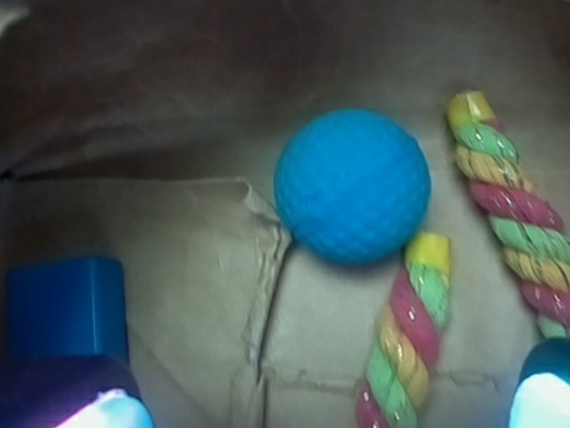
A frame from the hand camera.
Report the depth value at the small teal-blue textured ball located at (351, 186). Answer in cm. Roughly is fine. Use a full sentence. In this image, the depth of the small teal-blue textured ball located at (351, 186) is roughly 11 cm.
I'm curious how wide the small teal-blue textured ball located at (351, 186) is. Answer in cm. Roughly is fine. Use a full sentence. The true width of the small teal-blue textured ball located at (351, 186) is 4 cm.
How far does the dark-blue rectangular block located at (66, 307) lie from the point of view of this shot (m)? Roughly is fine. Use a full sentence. Seen from the camera, the dark-blue rectangular block located at (66, 307) lies at a depth of 0.13 m.
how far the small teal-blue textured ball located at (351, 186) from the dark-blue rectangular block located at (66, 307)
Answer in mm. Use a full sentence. From the small teal-blue textured ball located at (351, 186) to the dark-blue rectangular block located at (66, 307) it is 86 mm.
